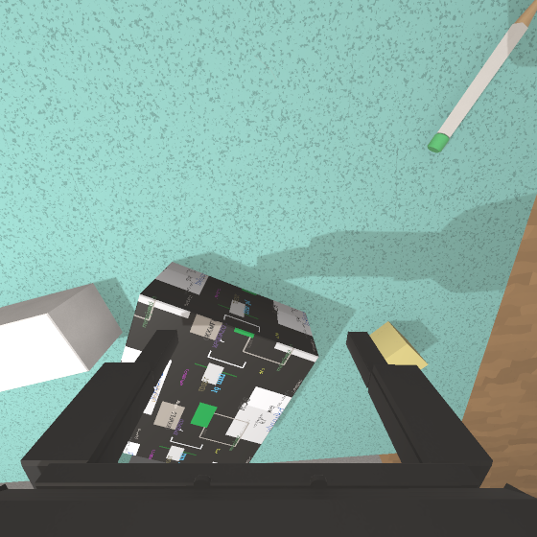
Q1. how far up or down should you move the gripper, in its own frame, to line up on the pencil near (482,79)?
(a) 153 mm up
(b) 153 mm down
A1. (a) 153 mm up

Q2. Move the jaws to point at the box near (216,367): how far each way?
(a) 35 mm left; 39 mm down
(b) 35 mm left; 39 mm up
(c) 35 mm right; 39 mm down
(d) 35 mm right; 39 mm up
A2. (a) 35 mm left; 39 mm down

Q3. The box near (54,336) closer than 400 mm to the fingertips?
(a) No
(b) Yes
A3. (b) Yes

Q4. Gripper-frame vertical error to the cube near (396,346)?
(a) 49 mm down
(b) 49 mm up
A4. (a) 49 mm down

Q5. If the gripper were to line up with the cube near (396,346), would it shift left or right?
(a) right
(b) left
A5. (a) right

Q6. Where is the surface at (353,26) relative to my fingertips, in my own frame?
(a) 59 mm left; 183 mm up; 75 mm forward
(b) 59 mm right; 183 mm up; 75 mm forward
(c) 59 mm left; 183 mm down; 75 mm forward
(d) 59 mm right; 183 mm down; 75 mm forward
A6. (b) 59 mm right; 183 mm up; 75 mm forward

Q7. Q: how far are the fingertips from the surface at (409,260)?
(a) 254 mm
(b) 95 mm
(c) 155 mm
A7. (c) 155 mm

